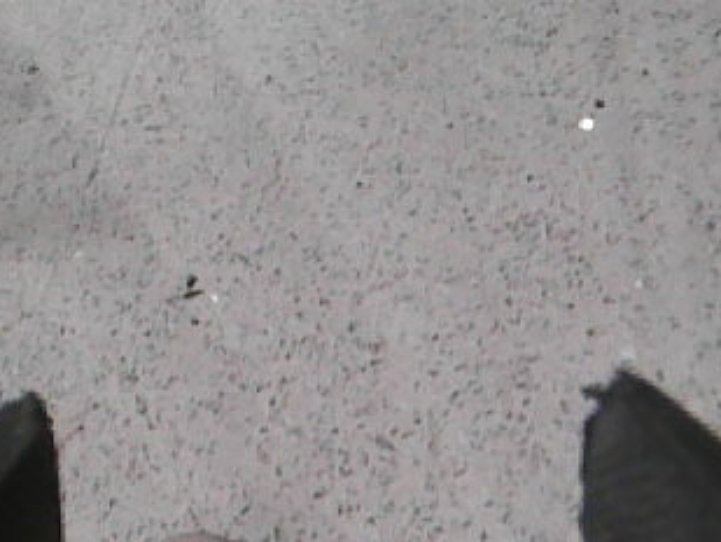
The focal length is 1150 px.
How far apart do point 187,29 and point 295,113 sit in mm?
89

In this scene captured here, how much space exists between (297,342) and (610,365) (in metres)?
0.088

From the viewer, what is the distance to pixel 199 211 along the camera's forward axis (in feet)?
1.251

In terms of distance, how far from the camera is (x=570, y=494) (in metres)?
0.270

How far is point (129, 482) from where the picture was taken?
0.317 m

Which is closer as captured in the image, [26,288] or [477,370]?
[477,370]

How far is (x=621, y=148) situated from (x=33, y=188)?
0.216 metres

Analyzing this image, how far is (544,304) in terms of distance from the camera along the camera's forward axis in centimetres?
30.7

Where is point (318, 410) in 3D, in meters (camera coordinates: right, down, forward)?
(-0.011, 0.037, 0.310)

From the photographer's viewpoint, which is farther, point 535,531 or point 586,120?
point 586,120

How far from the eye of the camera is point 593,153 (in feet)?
1.102

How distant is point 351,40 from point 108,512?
0.191m

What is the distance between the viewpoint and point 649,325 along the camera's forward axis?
292mm

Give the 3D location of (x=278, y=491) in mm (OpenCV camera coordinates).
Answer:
(-21, 55, 298)

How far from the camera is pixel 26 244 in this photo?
1.316 ft

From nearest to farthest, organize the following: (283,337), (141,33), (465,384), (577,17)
(465,384) < (283,337) < (577,17) < (141,33)

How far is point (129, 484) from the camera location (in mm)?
316

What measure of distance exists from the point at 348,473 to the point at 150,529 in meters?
0.055

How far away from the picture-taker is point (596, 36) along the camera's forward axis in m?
0.369

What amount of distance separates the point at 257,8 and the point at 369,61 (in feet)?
0.239

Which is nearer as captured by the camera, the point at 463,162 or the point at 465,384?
the point at 465,384

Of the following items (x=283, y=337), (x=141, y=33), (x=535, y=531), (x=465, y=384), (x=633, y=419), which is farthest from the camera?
(x=141, y=33)

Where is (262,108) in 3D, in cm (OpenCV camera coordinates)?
(-3.5, -5.8, 40.7)
